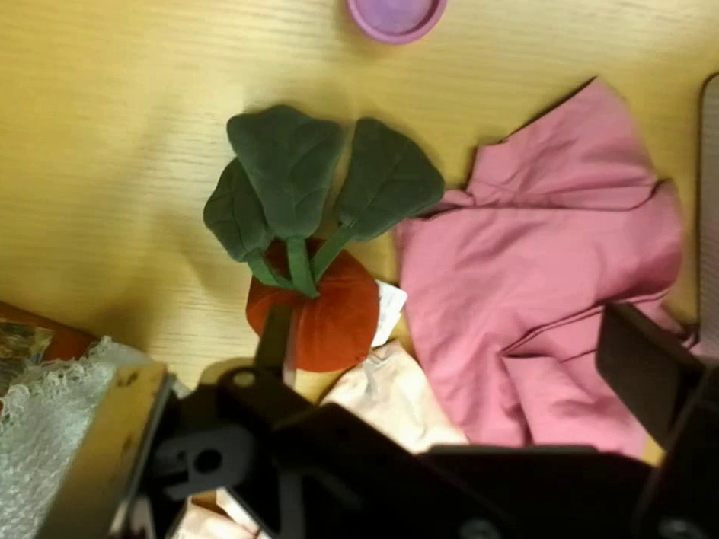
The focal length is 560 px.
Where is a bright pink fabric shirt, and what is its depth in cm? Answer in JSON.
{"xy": [538, 244], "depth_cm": 37.9}
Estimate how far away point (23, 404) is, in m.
0.240
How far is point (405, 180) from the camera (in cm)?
32.4
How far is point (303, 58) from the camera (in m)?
0.333
